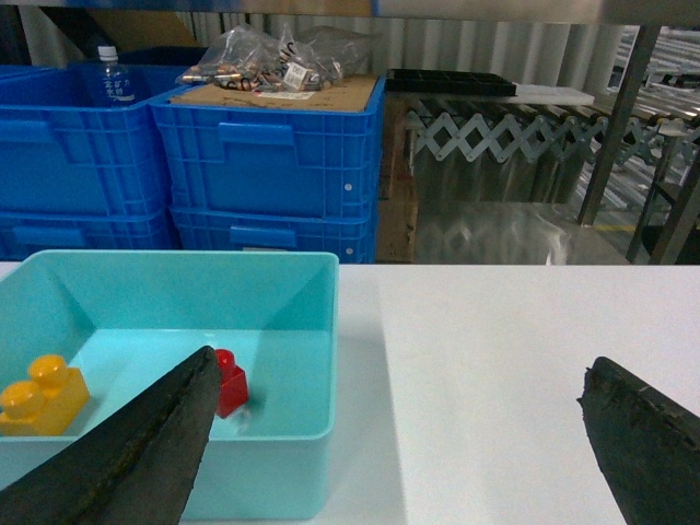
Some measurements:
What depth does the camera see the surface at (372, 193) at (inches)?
28.2 inches

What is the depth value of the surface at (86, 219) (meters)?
0.657 meters

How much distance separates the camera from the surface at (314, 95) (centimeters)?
76.9 centimeters

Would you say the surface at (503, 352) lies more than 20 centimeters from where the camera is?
yes

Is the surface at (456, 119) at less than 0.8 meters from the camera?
no

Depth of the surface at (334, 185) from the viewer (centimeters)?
64.8 centimeters

